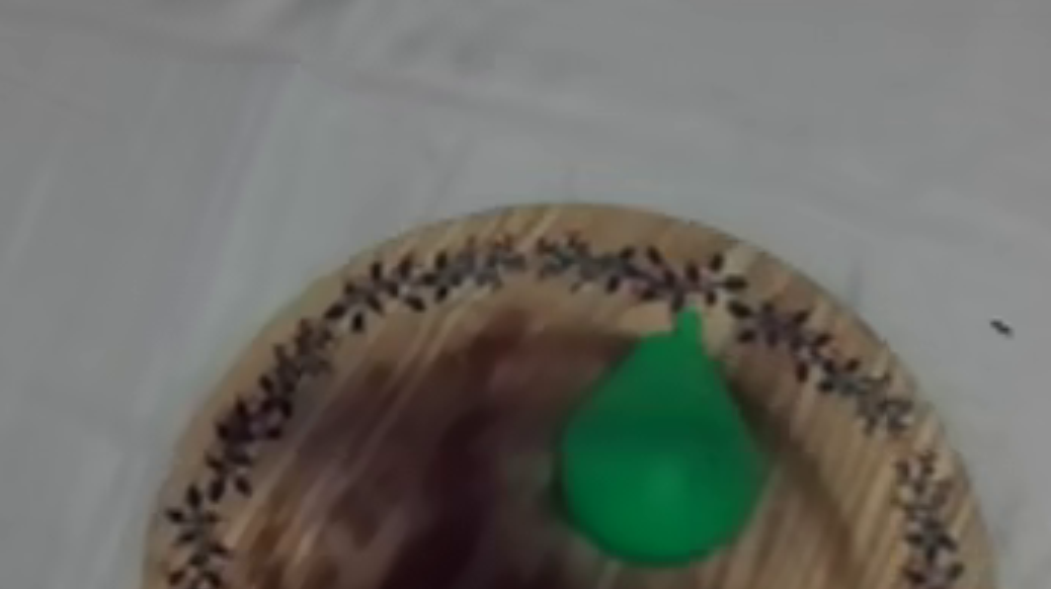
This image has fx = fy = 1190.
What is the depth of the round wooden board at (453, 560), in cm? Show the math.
Real span ≈ 30.2 cm
Endpoints: (147, 550), (991, 580)
Apparent span = √((991 - 147)² + (580 - 550)²) = 845 px
Depth = focal length · real span / apparent span = 1190 · 30.2 / 845 = 42.5 cm
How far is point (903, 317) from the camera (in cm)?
42.2
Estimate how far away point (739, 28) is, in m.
0.445
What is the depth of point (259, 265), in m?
0.438
